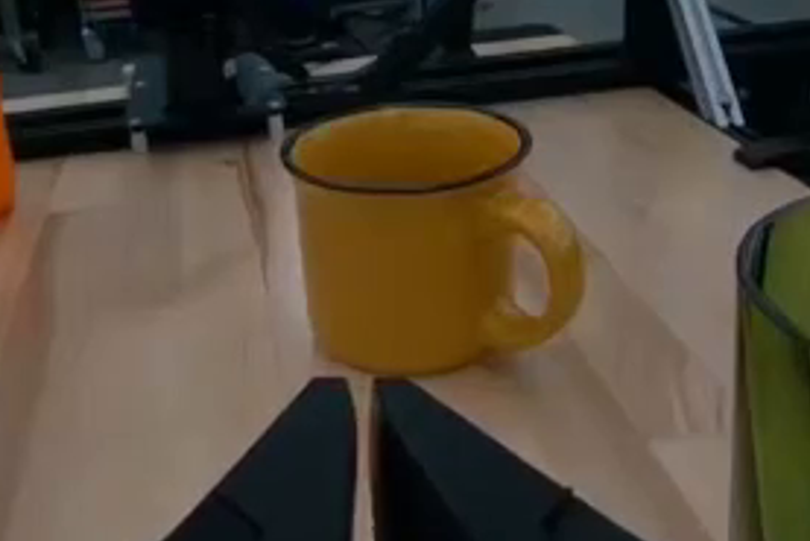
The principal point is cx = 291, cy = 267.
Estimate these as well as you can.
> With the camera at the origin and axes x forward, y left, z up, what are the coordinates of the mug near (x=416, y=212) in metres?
0.385, -0.051, 0.023
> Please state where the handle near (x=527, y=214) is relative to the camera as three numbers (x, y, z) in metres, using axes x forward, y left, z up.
0.393, -0.099, 0.022
